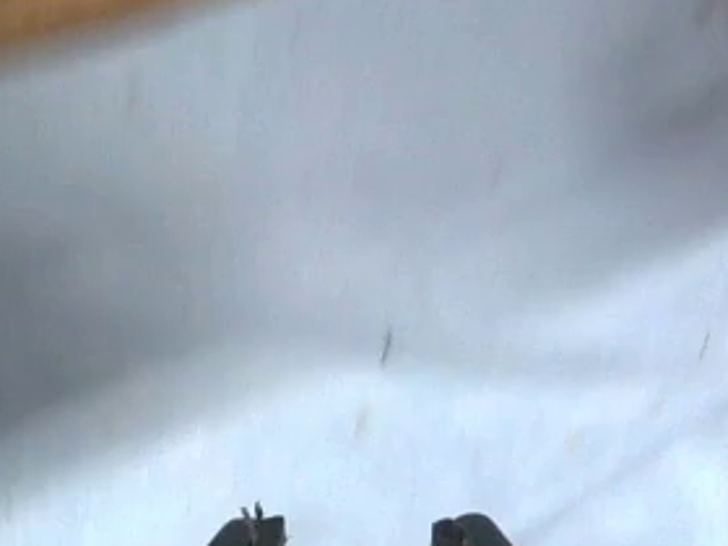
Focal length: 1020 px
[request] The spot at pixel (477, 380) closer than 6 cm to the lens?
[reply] No
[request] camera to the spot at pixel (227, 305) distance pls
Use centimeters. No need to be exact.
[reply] 13 cm.
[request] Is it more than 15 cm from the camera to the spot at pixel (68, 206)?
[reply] No
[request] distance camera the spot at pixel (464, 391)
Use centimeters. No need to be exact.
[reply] Roughly 15 cm from the viewpoint.
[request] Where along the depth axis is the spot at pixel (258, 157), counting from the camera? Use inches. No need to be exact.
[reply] It's 5 in away.
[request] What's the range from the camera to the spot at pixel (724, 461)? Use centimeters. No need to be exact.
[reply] 19 cm, roughly.
